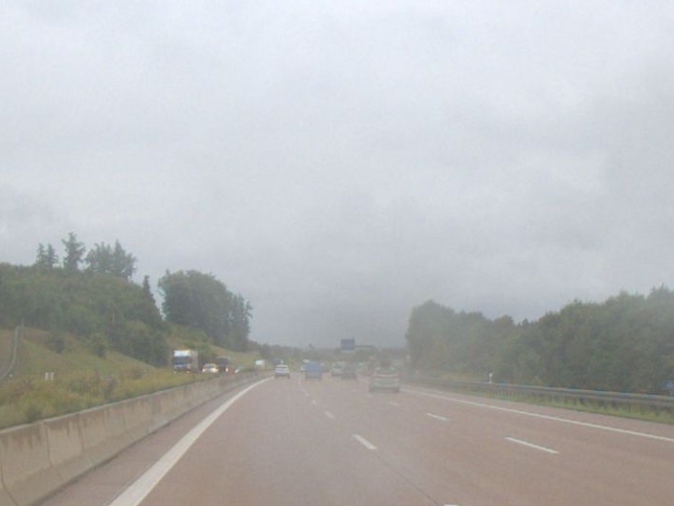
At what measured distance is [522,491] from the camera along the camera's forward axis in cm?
1955

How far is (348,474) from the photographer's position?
72.0 ft

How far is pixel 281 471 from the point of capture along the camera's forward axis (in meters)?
22.5

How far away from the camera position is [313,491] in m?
18.9

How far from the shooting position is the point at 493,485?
20.2 m
